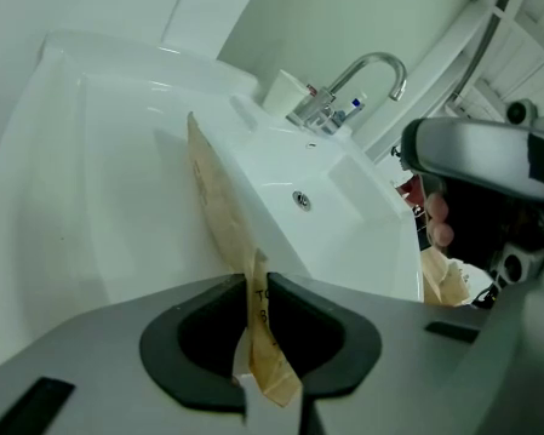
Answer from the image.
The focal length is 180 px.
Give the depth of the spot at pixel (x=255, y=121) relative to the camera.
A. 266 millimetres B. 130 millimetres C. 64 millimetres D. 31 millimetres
A
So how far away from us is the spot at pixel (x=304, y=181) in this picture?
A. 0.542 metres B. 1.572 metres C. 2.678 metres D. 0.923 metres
A
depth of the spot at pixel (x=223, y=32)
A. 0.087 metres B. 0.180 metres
B
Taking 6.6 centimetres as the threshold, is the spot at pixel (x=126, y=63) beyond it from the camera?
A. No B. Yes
B
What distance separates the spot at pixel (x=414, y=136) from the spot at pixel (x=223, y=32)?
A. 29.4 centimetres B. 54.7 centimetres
A
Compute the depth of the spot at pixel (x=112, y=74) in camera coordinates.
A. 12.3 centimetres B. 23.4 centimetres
A
